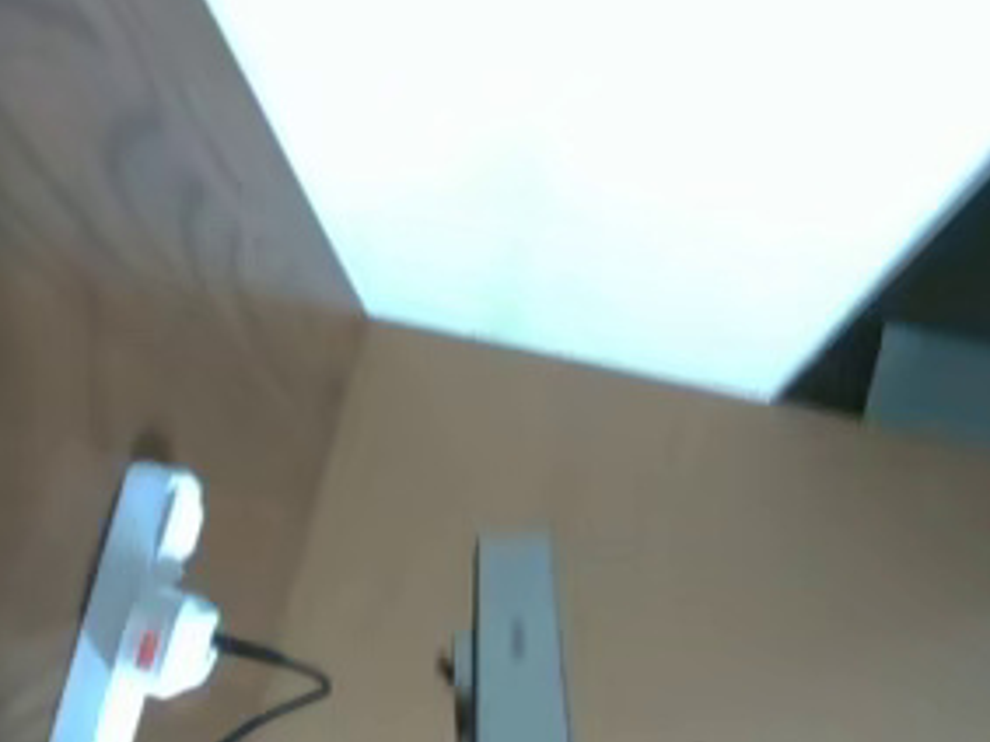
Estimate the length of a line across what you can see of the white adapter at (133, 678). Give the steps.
Physical size ≈ 5.8 cm
Endpoints: (70, 661), (182, 692)
Size in the image = √((182 - 70)² + (692 - 661)²) = 116 px
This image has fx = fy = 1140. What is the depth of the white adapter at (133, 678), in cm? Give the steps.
Distance from the camera = focal length · physical size / size in the image = 1140 · 5.8 / 116 = 57.0 cm
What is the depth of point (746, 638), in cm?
93.4
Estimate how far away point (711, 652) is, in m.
0.937
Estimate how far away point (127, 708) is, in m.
0.591
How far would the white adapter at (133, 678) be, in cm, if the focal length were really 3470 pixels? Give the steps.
Distance from the camera = focal length · physical size / size in the image = 3470 · 5.8 / 116 = 173.5 cm
